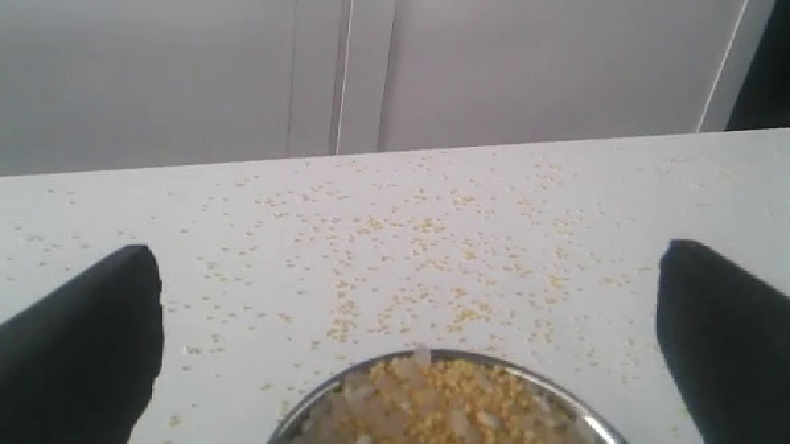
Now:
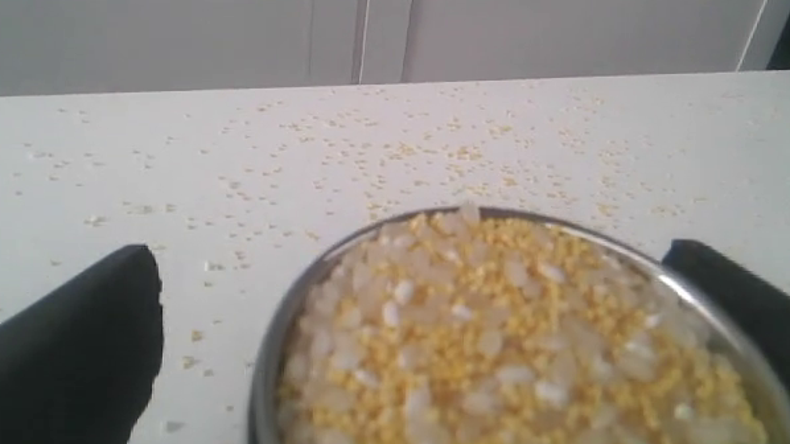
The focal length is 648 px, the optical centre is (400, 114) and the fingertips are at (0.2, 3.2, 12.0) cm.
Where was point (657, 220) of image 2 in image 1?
[603, 291]
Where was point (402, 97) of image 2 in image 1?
[372, 167]
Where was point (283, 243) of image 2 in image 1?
[256, 325]
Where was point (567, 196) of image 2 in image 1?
[522, 268]
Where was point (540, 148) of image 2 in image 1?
[500, 219]
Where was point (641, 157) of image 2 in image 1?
[593, 227]
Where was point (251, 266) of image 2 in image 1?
[226, 349]
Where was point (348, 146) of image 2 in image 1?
[319, 221]
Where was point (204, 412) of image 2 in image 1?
out of view
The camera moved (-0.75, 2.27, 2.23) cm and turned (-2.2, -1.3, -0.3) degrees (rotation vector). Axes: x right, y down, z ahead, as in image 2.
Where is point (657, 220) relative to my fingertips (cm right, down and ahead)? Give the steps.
In image 1: (603, 291)
Lens distortion: small
With the camera's turn undone = (603, 291) rotated by (2.2, 1.3, 0.3) degrees = (616, 267)
Shift in y = 267 - 220 = 47 px
Pixels from centre = 267 - 114 = 153 px
Depth = (focal length × move down - pixels from centre × move ahead) / shift = (648 × 2.27 - 153 × 2.23) / 47 = (1470.96 - 341.19) / 47 = 1129.77 / 47 = 24.0 cm
Right of the camera = (x - centre x) × depth / focal length = (657 - 400) × 24.0 / 648 = 9.5 cm
Down from the camera = (y - centre y) × depth / focal length = (220 - 114) × 24.0 / 648 = 3.9 cm
Offset = (right, down, depth) - fingertips = (9.5, 3.9, 24.0) - (0.2, 3.2, 12.0) = (9.3, 0.7, 12.0) cm
Would closing now pinch that exact spot? no
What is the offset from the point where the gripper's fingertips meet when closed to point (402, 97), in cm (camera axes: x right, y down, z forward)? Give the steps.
In image 1: (372, 167)
Lens distortion: small
With the camera's turn undone = (372, 167) rotated by (2.2, 1.3, 0.3) degrees = (387, 142)
Shift in y = 142 - 97 = 45 px
Pixels from centre = 142 - 114 = 28 px
Depth = (focal length × move down - pixels from centre × move ahead) / shift = (648 × 2.27 - 28 × 2.23) / 45 = (1470.96 - 62.44) / 45 = 1408.52 / 45 = 31.3 cm
Right of the camera = (x - centre x) × depth / focal length = (402 - 400) × 31.3 / 648 = 0.1 cm
Down from the camera = (y - centre y) × depth / focal length = (97 - 114) × 31.3 / 648 = -0.8 cm
Offset = (right, down, depth) - fingertips = (0.1, -0.8, 31.3) - (0.2, 3.2, 12.0) = (-0.1, -4.0, 19.3) cm
Would closing now pinch that exact spot? no
